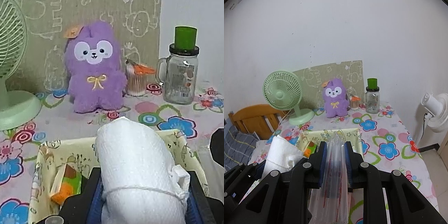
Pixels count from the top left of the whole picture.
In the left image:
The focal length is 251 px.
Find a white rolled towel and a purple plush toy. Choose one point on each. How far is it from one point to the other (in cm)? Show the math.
White rolled towel: at (139, 192), depth: about 8.4 cm
Purple plush toy: at (94, 67), depth: about 55.6 cm
Offset across the image: about 16.4 cm
Depth offset = 55.6 - 8.4 = 47.2 cm
Straight-line distance = sqrt(offset across the image^2 + depth offset^2) = sqrt(16.4^2 + 47.2^2) = 50.0 cm
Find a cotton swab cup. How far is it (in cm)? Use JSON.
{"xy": [137, 80], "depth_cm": 63.3}
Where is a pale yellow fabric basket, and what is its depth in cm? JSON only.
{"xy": [182, 141], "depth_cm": 33.0}
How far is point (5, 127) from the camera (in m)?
0.502
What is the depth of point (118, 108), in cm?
59.3
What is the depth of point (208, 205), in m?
0.086
